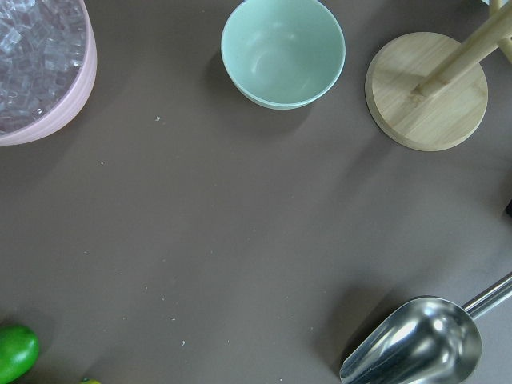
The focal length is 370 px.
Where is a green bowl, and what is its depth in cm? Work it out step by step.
Pixel: (283, 46)
Opposite edges: (222, 54), (344, 54)
Span in pixels = 344 - 222 = 122 px
True span ≈ 13.2 cm
Distance = focal length · true span / span in pixels = 370 · 13.2 / 122 = 40.0 cm
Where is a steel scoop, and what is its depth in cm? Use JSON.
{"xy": [427, 343], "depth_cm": 39.3}
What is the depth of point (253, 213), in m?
0.425
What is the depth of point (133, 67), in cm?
44.4
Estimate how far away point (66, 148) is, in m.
0.426
